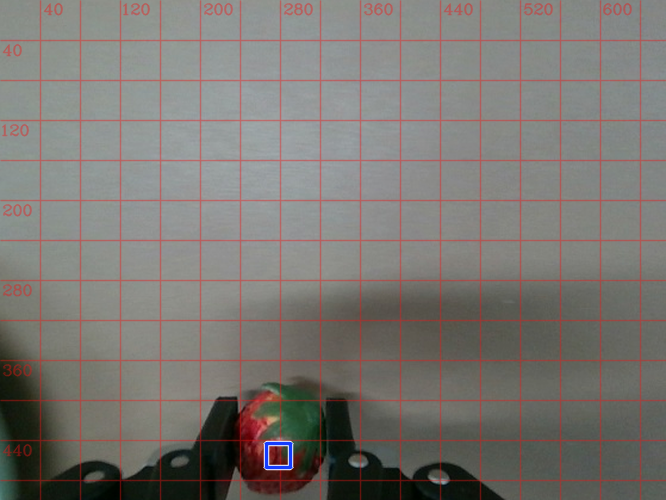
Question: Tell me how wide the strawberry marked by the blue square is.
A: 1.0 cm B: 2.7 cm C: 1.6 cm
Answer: B

